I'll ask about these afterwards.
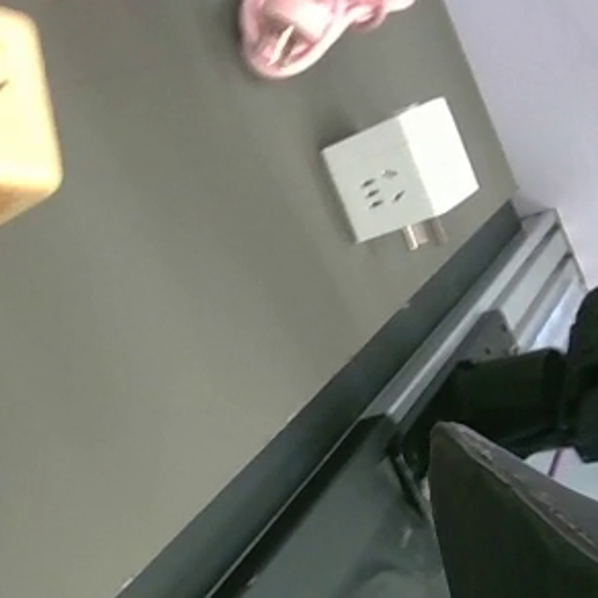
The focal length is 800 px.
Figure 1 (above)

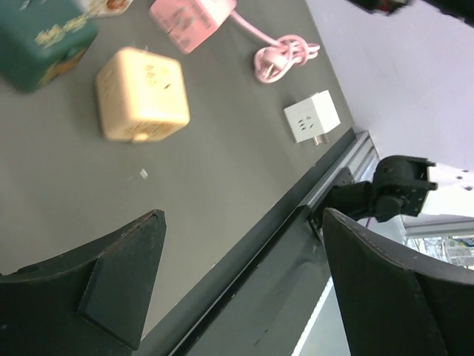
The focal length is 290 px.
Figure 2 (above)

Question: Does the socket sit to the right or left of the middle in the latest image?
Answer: Right.

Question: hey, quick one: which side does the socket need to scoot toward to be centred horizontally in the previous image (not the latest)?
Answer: Left.

